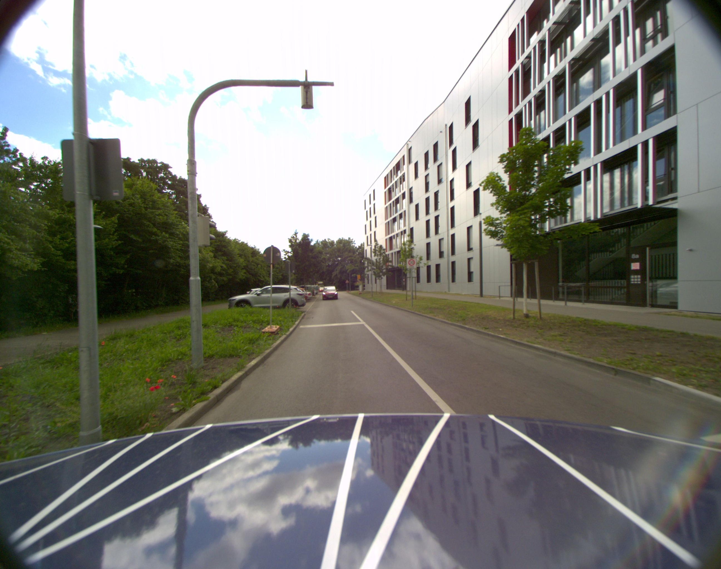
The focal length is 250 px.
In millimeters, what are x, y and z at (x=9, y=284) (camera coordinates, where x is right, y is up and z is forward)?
(-11787, 111, 8455)

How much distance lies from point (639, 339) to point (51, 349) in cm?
1450

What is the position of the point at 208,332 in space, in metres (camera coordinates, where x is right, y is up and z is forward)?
(-5.08, -1.51, 8.36)

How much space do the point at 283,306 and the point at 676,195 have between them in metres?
17.3

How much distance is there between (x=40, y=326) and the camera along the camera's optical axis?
986 cm

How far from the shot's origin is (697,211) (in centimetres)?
797

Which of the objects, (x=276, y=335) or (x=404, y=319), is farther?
(x=404, y=319)

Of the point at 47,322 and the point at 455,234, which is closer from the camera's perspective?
the point at 47,322

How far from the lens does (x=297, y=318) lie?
12.4 meters

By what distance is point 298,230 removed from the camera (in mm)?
35303

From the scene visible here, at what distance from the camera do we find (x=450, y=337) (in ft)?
25.0

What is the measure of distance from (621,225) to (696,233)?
7.88ft

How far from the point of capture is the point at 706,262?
782cm

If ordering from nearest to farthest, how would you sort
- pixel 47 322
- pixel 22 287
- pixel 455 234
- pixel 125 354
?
pixel 125 354, pixel 22 287, pixel 47 322, pixel 455 234

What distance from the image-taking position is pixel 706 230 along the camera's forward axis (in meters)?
7.81

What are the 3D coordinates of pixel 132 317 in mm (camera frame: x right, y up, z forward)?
(-12004, -1594, 13250)

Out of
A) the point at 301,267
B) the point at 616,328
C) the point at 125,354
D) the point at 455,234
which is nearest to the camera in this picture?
the point at 125,354

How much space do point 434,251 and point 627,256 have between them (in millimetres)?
20147

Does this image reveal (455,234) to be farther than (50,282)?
Yes

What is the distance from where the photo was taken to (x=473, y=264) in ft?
73.4

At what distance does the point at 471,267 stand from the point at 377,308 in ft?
34.7

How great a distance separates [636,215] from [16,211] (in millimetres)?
19982

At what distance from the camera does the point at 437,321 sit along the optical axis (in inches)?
398
